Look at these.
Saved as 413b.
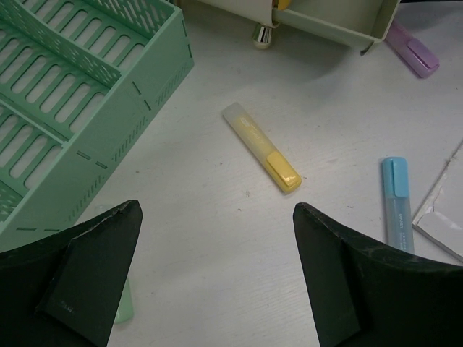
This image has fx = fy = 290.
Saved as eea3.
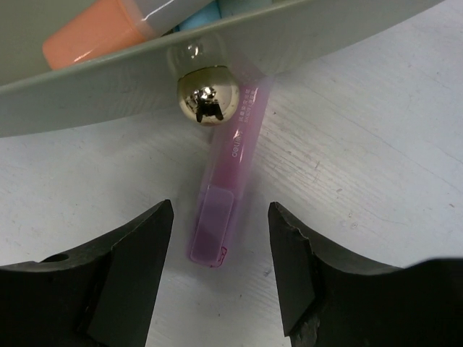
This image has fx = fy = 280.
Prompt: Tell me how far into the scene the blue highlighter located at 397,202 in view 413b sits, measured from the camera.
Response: 0.292 m

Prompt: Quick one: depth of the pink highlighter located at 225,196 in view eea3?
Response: 0.146 m

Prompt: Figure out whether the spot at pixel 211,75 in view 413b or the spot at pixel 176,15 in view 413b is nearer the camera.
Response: the spot at pixel 176,15 in view 413b

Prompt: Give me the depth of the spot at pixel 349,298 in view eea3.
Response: 0.052 m

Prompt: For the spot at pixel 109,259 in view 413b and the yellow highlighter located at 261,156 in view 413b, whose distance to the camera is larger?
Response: the yellow highlighter located at 261,156 in view 413b

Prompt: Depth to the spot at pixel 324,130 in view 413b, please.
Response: 0.325 m

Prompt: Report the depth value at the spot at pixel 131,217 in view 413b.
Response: 0.137 m

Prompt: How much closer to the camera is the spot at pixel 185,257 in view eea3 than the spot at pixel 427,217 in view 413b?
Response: 0.131 m

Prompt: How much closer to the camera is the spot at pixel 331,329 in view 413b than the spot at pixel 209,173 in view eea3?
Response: 0.054 m

